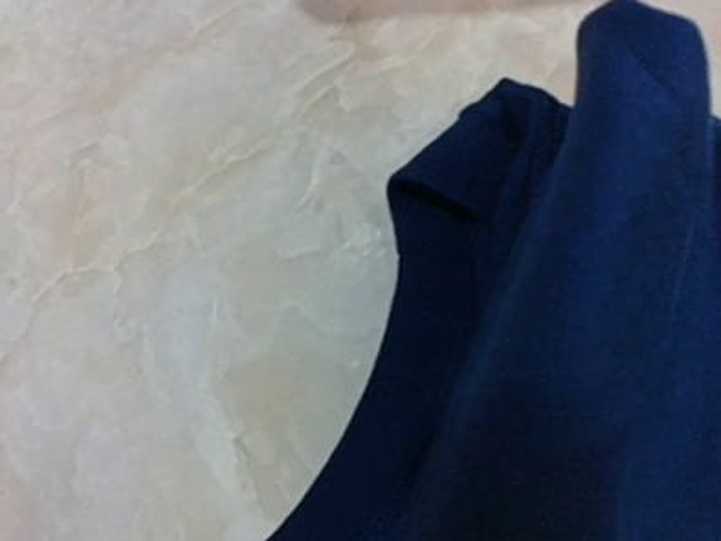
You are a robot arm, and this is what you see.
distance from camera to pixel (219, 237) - 17.4 cm
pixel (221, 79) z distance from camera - 18.9 cm
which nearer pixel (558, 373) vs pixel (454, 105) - Pixel (558, 373)
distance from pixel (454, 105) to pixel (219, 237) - 7.6 cm
